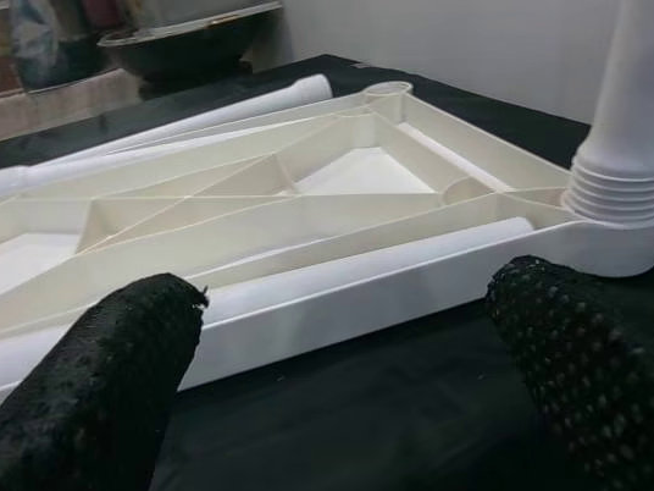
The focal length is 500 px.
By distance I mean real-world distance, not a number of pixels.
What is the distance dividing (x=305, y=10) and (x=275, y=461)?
84.1 cm

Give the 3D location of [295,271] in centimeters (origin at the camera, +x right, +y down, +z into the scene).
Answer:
(-1.5, 1.2, 23.8)

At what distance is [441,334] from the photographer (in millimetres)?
235

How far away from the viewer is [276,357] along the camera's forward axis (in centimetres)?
22.9

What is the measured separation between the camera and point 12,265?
1.181ft

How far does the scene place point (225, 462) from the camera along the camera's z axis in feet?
0.63

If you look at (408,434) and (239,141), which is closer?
(408,434)

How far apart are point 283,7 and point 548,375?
96.5cm

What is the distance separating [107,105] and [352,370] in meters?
1.02

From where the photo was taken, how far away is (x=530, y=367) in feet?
0.29

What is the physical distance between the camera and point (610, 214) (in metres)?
0.25

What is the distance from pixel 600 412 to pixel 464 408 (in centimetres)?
13.7

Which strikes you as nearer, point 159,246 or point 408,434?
point 408,434

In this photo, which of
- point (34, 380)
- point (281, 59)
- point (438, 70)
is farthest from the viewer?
point (281, 59)

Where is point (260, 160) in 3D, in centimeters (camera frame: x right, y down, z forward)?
(-5.4, -6.8, 39.6)

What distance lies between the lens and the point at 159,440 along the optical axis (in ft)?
0.26

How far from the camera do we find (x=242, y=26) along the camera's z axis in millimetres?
909

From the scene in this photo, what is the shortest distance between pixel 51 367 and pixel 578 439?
7.5cm

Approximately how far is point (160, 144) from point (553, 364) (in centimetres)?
44.8

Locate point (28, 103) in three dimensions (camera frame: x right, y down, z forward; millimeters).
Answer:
(-613, -292, 989)

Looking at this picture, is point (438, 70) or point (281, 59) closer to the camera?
point (438, 70)

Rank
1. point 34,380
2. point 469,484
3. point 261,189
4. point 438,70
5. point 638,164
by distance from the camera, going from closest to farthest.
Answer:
point 34,380, point 469,484, point 638,164, point 261,189, point 438,70

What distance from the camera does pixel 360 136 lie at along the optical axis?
46.0 cm
